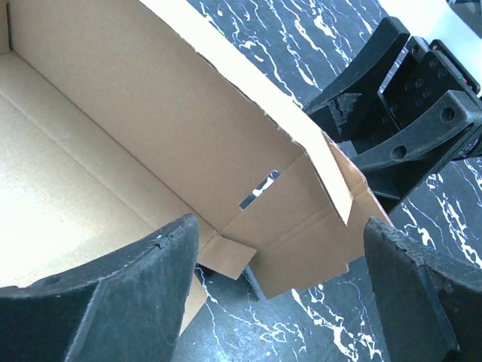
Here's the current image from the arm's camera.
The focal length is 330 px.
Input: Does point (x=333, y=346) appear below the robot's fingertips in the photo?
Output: Yes
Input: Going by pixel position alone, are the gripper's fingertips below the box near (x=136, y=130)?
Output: Yes
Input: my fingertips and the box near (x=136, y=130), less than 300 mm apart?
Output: Yes
